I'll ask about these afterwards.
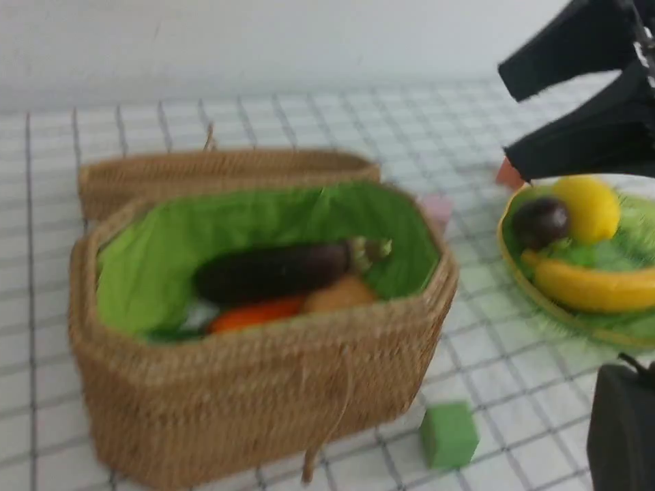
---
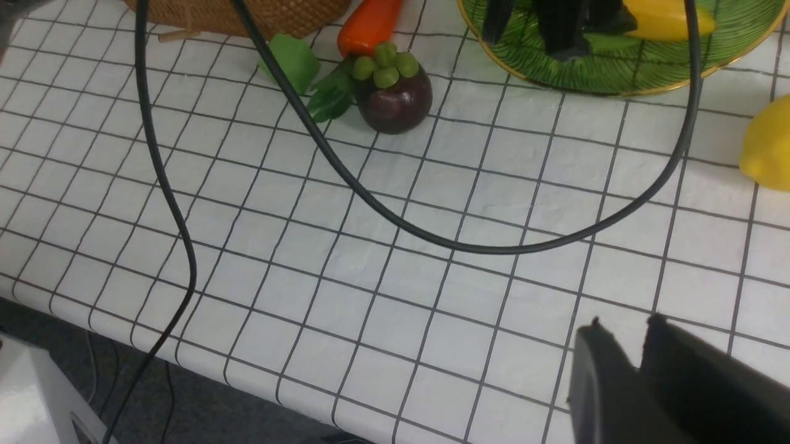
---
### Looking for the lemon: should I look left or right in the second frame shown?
right

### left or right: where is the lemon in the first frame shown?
right

